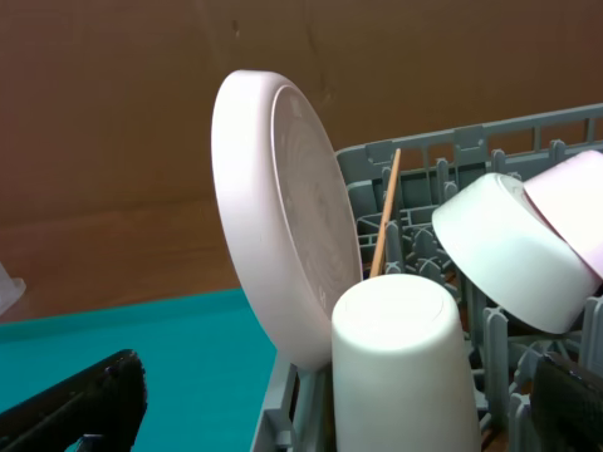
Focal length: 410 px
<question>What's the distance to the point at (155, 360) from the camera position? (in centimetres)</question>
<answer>38.0 cm</answer>
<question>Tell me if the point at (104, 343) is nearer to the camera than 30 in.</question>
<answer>yes</answer>
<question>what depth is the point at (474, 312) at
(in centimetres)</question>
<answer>25.9 cm</answer>
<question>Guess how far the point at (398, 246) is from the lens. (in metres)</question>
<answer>0.310 m</answer>
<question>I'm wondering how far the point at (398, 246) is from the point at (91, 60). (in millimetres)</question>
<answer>578 mm</answer>
